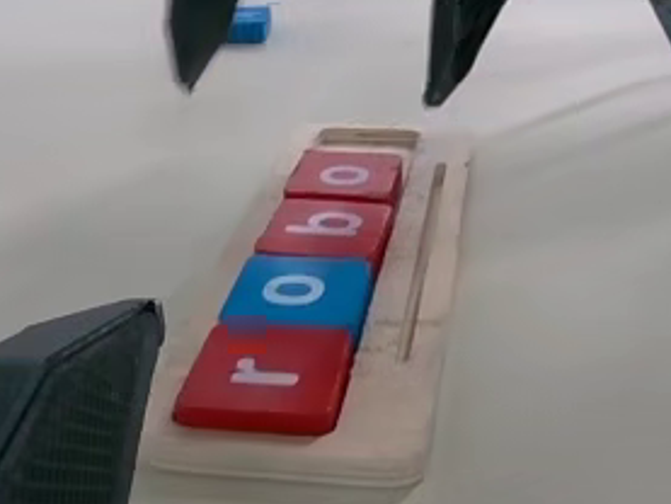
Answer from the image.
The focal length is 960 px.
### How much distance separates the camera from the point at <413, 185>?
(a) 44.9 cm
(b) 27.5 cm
(b) 27.5 cm

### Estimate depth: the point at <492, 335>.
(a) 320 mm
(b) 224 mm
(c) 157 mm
(b) 224 mm

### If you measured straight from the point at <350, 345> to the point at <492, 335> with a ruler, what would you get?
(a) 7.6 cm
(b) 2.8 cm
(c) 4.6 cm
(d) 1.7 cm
(c) 4.6 cm

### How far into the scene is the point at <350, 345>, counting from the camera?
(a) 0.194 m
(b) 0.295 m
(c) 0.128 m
(a) 0.194 m

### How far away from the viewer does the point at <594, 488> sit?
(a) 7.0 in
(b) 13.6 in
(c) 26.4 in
(a) 7.0 in

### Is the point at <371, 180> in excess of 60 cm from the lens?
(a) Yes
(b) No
(b) No

